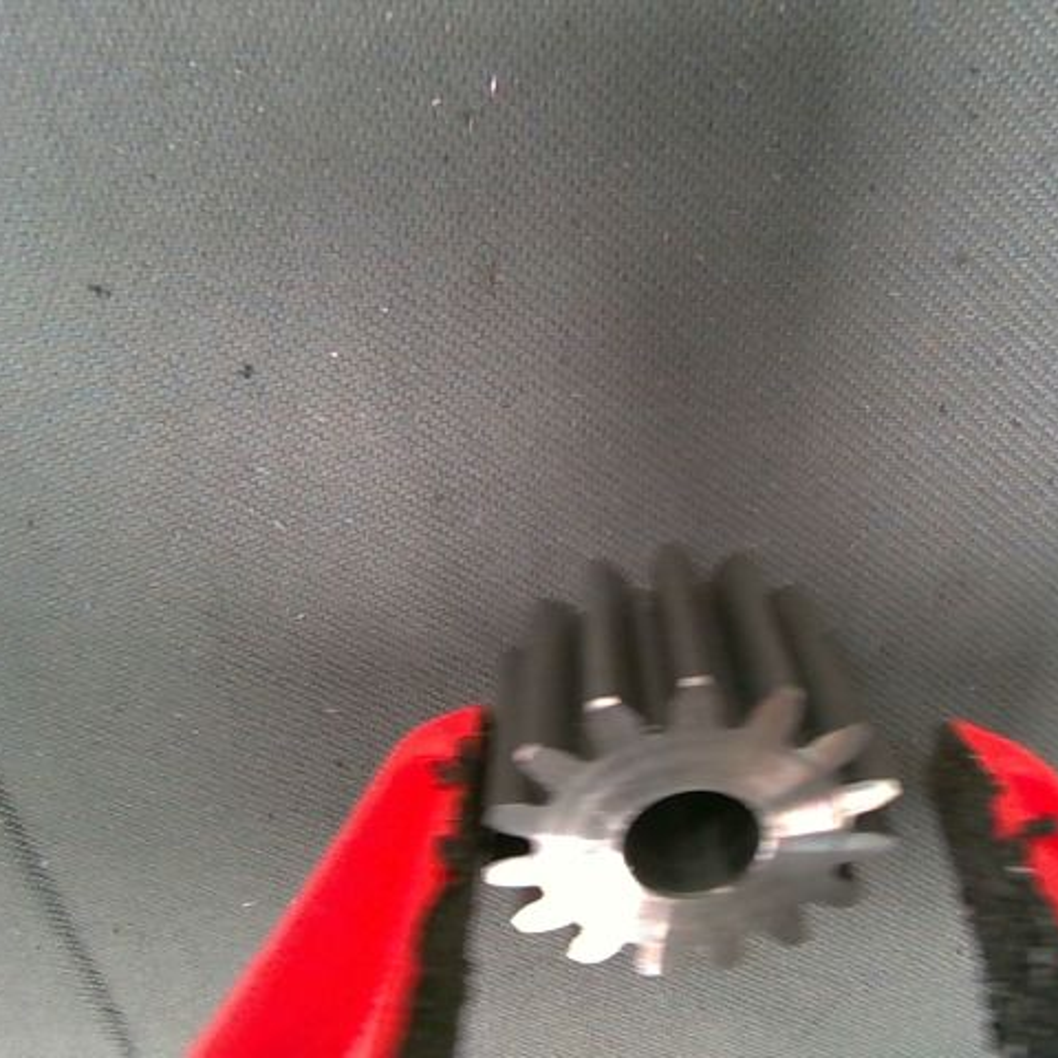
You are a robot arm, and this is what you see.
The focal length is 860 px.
Side to side, the width of the grey-steel planetary gear is about 38 mm.
